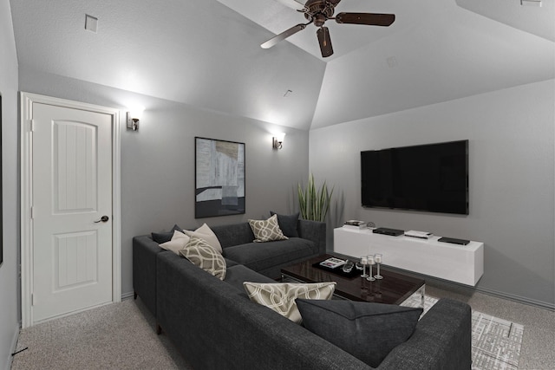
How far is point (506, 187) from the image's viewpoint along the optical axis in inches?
119

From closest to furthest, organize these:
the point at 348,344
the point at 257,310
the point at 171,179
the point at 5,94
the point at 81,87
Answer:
the point at 348,344 → the point at 257,310 → the point at 5,94 → the point at 81,87 → the point at 171,179

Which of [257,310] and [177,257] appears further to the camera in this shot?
[177,257]

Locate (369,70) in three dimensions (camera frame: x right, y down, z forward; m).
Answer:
(1.25, -1.54, 3.54)

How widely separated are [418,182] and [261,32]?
2.86 m

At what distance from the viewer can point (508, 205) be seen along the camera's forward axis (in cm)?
303

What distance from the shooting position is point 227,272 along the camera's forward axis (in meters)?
2.52

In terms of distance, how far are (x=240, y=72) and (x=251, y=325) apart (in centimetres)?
309

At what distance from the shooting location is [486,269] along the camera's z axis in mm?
3180

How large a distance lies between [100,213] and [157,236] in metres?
0.68

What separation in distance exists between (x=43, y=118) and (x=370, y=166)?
13.7 feet

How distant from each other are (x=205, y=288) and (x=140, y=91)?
262cm

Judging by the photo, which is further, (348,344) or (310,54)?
(310,54)

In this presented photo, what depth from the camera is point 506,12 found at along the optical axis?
7.59 ft

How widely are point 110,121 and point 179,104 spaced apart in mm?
861

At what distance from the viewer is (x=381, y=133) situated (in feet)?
13.7

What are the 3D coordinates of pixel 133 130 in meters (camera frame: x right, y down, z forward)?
(-1.68, -0.64, 3.08)

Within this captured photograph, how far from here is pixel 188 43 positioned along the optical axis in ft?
9.29

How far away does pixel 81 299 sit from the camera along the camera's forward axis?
9.07 feet

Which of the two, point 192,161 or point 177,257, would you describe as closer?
point 177,257

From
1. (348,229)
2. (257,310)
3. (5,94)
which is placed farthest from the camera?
(348,229)

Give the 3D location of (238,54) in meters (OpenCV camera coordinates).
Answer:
(-0.47, -1.58, 3.17)

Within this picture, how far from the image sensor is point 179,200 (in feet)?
11.5
